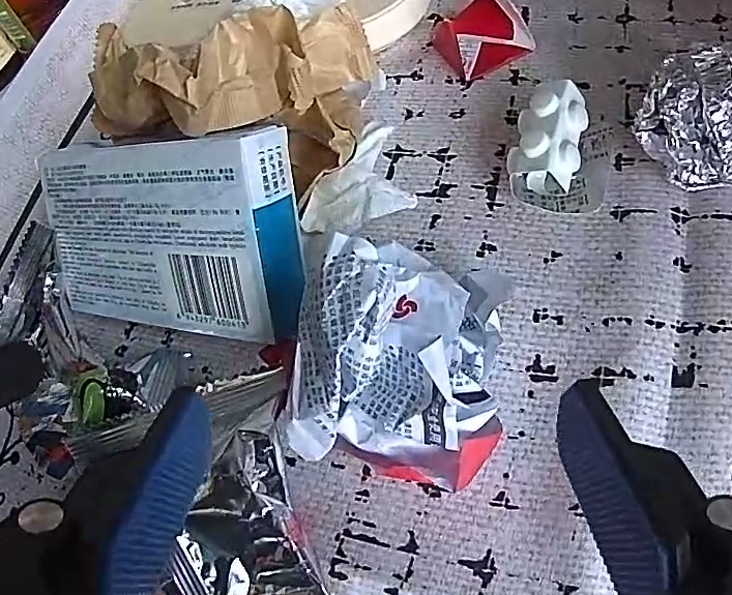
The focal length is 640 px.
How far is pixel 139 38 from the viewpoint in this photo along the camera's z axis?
29.3 centimetres

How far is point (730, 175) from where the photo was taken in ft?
0.603

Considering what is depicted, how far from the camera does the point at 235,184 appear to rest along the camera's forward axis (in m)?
0.175

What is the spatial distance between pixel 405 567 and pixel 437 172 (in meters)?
0.139

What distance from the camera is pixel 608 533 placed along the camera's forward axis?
8.3 centimetres

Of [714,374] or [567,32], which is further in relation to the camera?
[567,32]

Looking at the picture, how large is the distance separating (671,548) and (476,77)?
218 millimetres

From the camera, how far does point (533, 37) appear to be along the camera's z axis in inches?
9.84

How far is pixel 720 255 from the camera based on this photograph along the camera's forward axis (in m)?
0.181

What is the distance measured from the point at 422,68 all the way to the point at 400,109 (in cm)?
2.4

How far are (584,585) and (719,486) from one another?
0.046 m

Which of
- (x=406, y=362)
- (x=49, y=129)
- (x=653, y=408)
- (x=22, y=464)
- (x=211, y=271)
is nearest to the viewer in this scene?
(x=406, y=362)

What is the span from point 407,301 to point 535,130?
0.088 metres

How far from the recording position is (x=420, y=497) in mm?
180

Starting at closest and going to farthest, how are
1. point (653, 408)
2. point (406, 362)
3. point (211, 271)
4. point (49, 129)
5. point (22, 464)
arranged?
1. point (406, 362)
2. point (653, 408)
3. point (211, 271)
4. point (22, 464)
5. point (49, 129)

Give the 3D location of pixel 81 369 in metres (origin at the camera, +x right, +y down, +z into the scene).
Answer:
(-0.096, 0.026, 0.199)

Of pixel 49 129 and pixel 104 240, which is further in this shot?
pixel 49 129

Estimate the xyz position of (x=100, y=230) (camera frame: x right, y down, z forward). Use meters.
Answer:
(-0.093, -0.022, 0.209)

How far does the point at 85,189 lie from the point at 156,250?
39 mm

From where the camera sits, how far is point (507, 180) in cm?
22.1

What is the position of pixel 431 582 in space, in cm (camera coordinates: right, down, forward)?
(1.8, 8.0, 16.6)

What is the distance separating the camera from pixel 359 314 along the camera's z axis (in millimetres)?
137

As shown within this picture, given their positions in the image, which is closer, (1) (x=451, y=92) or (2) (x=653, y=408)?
(2) (x=653, y=408)
